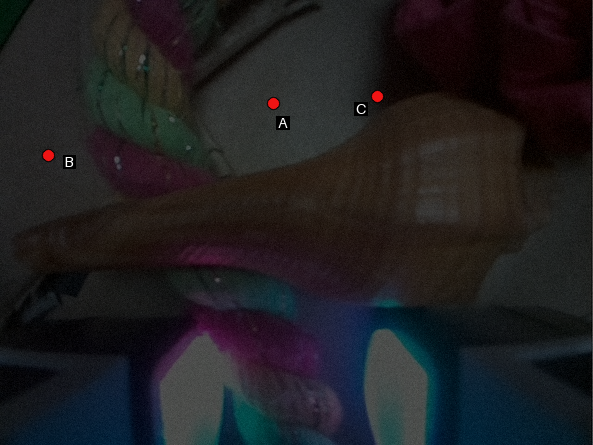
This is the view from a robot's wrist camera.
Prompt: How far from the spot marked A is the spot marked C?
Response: About 0.017 metres.

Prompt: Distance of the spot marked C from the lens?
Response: About 0.049 metres.

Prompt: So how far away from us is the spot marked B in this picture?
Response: About 0.048 metres.

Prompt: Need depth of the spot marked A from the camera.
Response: About 0.048 metres.

